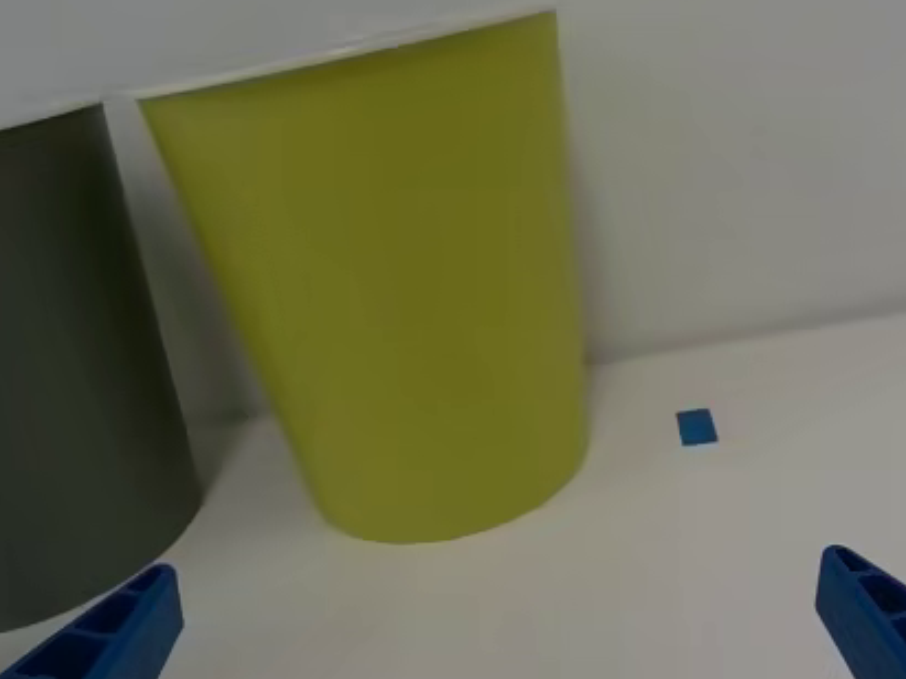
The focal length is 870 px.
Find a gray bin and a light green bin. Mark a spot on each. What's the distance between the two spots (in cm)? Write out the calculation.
Gray bin: pixel (51, 363), depth: about 39.0 cm
Light green bin: pixel (392, 288), depth: about 36.0 cm
Gap in the image plane: about 16.2 cm
Depth gap = 39.0 - 36.0 = 3.0 cm
Straight-line distance = sqrt(gap in the image plane^2 + depth gap^2) = sqrt(16.2^2 + 3.0^2) = 16.5 cm
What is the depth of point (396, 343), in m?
0.372
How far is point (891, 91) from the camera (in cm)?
50.1
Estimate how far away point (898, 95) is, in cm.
50.2
